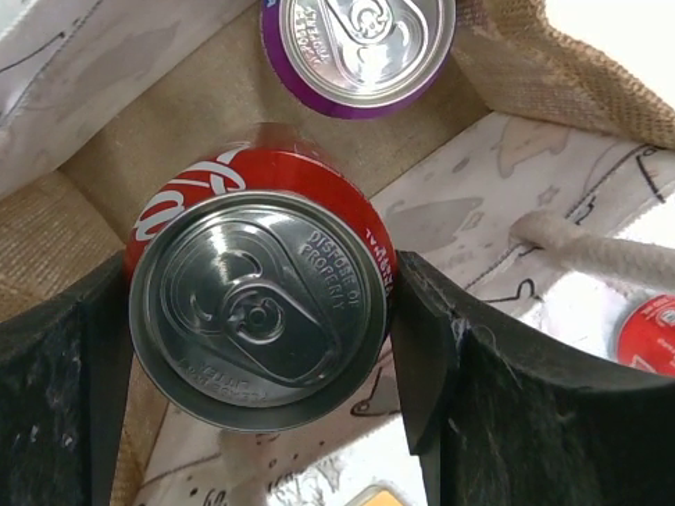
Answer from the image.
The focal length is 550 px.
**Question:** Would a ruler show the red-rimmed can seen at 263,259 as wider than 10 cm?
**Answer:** Nope.

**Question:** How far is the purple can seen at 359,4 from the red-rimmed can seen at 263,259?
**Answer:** 9.0 cm.

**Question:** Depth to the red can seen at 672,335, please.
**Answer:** 29.1 cm.

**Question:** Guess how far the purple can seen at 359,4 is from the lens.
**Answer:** 16.4 cm.

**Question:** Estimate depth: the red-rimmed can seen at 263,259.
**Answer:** 11.2 cm.

